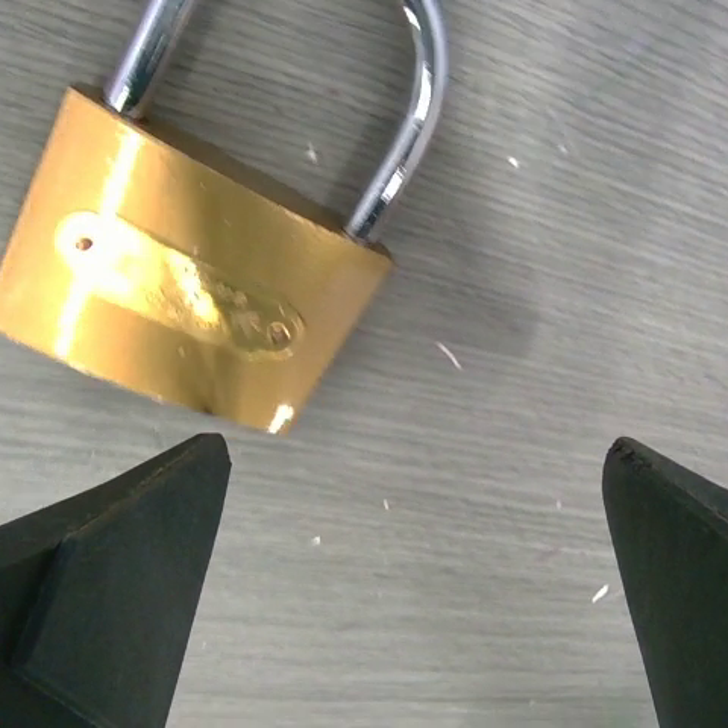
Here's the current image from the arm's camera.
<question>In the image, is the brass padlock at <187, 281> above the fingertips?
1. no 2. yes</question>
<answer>2</answer>
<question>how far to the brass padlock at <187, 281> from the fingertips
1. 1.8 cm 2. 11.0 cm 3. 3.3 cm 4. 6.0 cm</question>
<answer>4</answer>
